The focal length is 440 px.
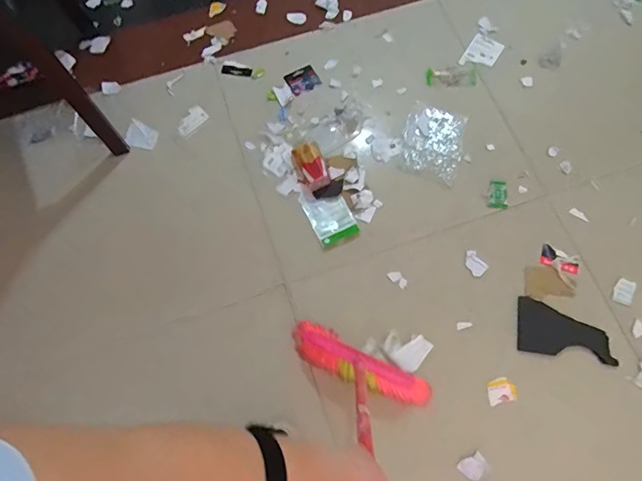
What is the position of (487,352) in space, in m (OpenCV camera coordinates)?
(0.420, 0.284, 1.109)

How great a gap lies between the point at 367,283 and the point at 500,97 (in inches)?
27.77

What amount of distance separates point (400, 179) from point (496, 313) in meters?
0.444

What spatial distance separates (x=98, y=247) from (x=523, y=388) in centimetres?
119.4

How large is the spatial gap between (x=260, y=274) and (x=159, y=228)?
0.325 m

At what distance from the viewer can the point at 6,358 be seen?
117.7 cm

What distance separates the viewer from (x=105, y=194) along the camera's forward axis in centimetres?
125.6

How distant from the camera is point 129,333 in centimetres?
123.1

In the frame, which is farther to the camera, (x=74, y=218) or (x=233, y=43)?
(x=233, y=43)

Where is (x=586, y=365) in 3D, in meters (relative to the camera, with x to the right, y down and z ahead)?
(0.655, 0.308, 1.085)

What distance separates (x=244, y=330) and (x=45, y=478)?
1.016 metres

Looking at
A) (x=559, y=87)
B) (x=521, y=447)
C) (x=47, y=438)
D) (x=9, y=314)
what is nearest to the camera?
(x=47, y=438)

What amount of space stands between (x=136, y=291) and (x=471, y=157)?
103.4 centimetres

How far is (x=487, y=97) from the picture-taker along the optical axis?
52.34 inches

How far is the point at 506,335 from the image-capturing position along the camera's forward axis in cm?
111.7

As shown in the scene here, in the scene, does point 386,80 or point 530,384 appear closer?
point 530,384

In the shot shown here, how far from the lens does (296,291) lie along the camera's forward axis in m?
1.227

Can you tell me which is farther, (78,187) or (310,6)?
(310,6)

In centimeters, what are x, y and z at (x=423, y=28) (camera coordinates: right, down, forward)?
(33.0, -68.1, 141.3)

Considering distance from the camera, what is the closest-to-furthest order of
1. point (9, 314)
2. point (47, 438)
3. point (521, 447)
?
point (47, 438) → point (521, 447) → point (9, 314)

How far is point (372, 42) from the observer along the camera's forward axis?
140.2 cm

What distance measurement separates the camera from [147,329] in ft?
4.061

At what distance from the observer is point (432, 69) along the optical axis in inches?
53.65
